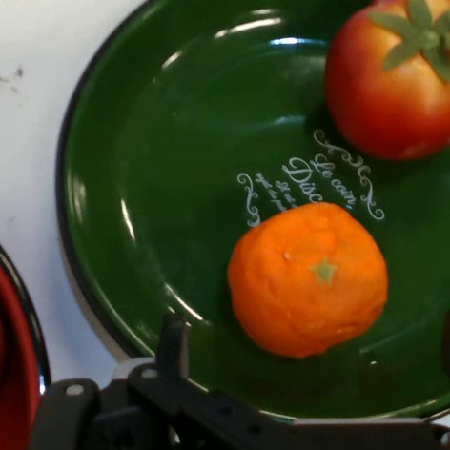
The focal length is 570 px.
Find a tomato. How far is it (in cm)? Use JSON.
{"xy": [414, 76], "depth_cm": 23.0}
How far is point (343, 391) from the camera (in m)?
0.236
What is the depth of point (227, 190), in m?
0.275
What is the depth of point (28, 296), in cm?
22.9
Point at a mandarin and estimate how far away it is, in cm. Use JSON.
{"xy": [308, 278], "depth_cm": 21.1}
